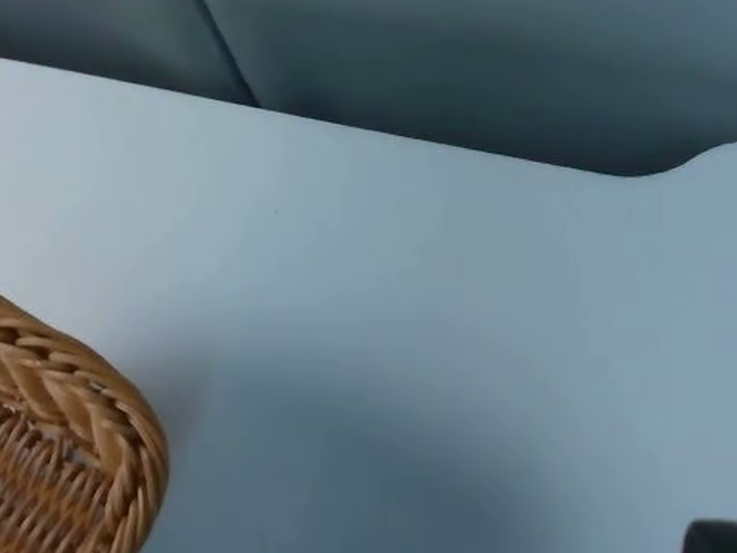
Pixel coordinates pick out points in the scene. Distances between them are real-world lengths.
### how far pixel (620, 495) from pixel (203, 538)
Around 18.7 centimetres

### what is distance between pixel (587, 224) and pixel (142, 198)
Around 21.9 centimetres

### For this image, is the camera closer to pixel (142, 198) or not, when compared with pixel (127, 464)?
No

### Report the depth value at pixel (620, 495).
Around 40.8 centimetres

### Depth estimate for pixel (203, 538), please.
Around 42.3 centimetres

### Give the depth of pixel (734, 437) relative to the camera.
Around 41.0 centimetres

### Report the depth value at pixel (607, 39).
Around 45.3 centimetres

